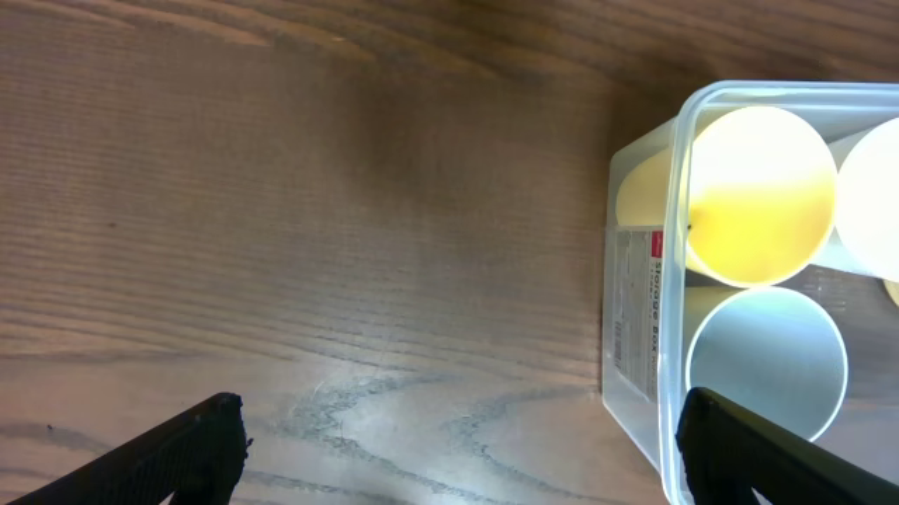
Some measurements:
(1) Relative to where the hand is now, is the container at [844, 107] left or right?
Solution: Right, as far as I can tell.
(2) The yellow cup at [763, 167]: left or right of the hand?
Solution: From what I can see, right.
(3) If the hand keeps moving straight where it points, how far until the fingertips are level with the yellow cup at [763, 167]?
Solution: Looks like 14.7 centimetres.
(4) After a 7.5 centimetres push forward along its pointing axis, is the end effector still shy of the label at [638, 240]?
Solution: yes
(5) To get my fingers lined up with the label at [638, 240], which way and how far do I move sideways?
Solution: 9.1 centimetres to the right, roughly.
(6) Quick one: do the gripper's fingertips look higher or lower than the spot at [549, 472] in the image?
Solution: The gripper's fingertips are higher in the image.
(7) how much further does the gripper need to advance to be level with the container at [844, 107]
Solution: Looks like 13.2 centimetres.
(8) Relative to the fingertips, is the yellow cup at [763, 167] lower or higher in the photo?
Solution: In the photo, the yellow cup at [763, 167] appears higher than the fingertips.
